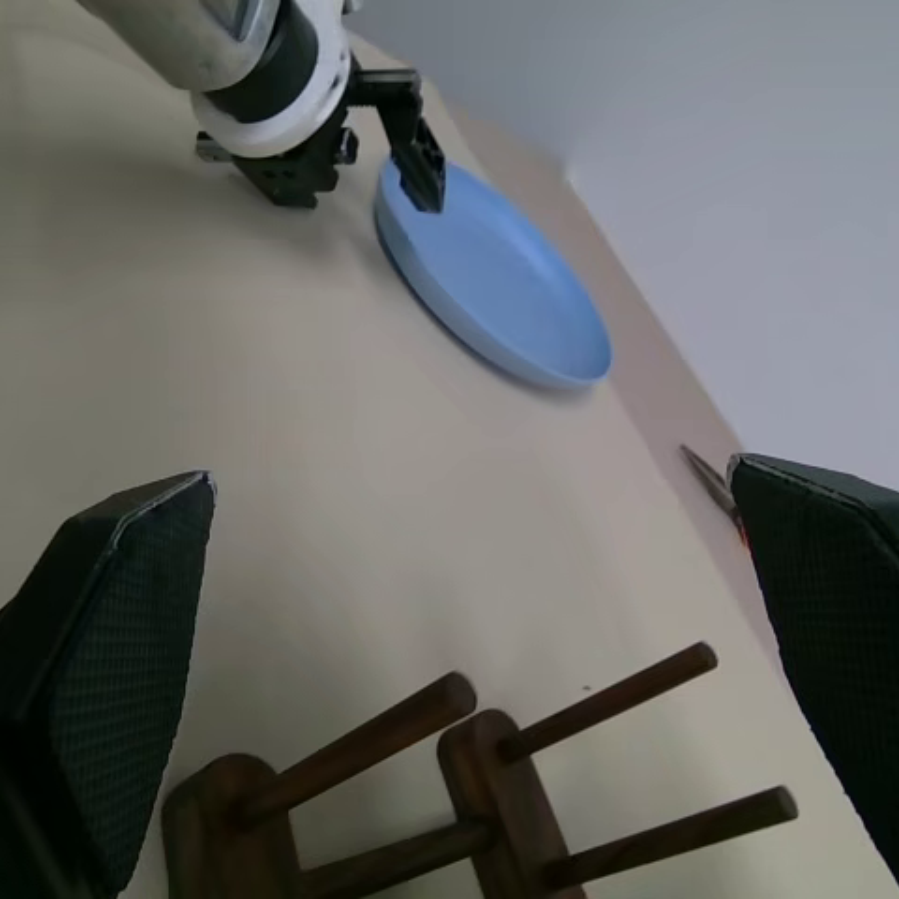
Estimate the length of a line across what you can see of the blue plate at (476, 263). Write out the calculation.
Actual size ≈ 18.2 cm
Endpoints: (384, 170), (594, 381)
Size in the image = √((594 − 384)² + (381 − 170)²) = 298 px
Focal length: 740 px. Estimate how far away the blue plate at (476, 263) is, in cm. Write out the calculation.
Distance from the camera = focal length × actual size ÷ size in the image = 740 × 18.2 ÷ 298 = 45.2 cm
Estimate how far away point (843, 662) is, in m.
0.075
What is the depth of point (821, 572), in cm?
7.8
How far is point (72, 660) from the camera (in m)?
0.061
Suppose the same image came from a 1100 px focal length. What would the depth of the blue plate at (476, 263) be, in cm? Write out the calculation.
Distance from the camera = focal length × actual size ÷ size in the image = 1100 × 18.2 ÷ 298 = 67.2 cm
